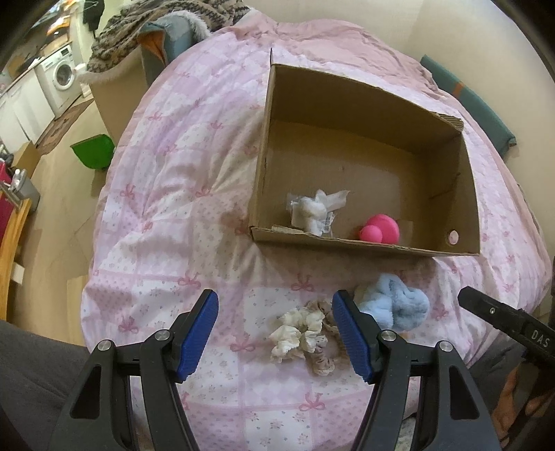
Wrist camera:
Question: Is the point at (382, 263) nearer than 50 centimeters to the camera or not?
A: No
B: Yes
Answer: B

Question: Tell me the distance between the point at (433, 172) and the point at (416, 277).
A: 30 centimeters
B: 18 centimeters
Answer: B

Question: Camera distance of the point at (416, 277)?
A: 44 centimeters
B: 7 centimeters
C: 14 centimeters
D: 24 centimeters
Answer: D

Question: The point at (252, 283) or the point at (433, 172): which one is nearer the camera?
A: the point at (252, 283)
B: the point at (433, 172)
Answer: A

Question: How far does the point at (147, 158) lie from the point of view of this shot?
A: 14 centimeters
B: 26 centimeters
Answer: B

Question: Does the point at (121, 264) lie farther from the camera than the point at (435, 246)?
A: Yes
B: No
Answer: B

